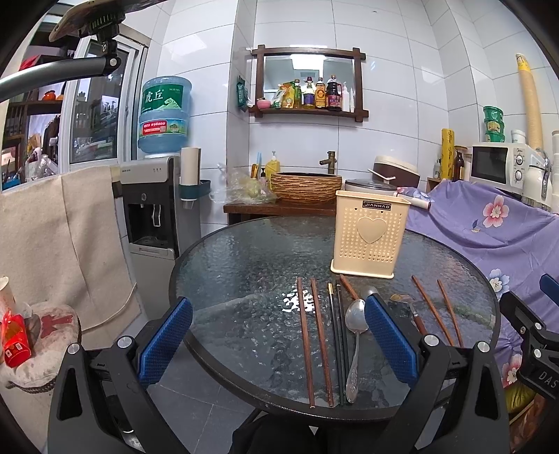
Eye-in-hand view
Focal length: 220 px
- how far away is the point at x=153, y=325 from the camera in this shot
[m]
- About 0.076 m
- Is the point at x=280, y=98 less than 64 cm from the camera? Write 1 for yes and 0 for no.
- 0
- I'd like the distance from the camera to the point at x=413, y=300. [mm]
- About 314 mm
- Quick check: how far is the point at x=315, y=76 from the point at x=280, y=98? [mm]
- About 326 mm
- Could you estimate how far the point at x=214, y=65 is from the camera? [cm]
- About 84.8 cm
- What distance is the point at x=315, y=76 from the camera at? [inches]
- About 45.6 in
